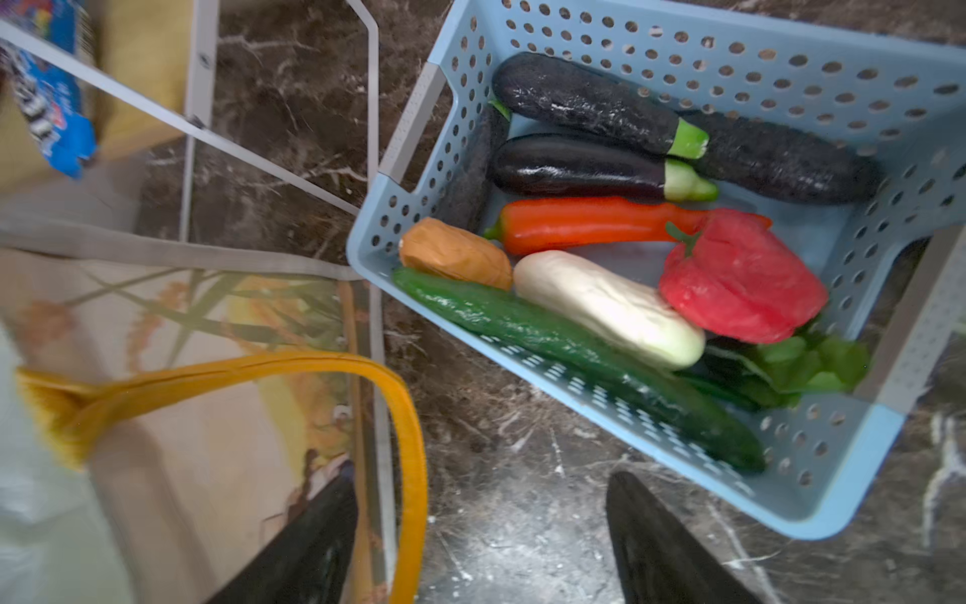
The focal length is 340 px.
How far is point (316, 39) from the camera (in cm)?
39.4
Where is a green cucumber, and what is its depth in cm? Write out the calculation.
Position in the image: (488, 311)
Endpoints: (409, 268), (762, 451)
Size in pixels = √((762 - 409)² + (451 - 268)²) = 398 px
Real size ≈ 22.4 cm
Distance from the camera = focal length · real size / size in pixels = 340 · 22.4 / 398 = 19.1 cm
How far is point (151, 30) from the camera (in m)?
0.205
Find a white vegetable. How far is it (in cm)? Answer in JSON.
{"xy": [622, 309], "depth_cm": 20.9}
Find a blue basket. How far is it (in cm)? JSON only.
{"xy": [870, 91], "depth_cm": 16.9}
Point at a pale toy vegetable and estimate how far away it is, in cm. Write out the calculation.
Position in the image: (444, 250)
Endpoints: (401, 238), (510, 265)
Size in pixels = √((510 - 401)² + (265 - 238)²) = 112 px
Real size ≈ 7.7 cm
Distance from the camera = focal length · real size / size in pixels = 340 · 7.7 / 112 = 23.4 cm
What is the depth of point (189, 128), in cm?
18.9
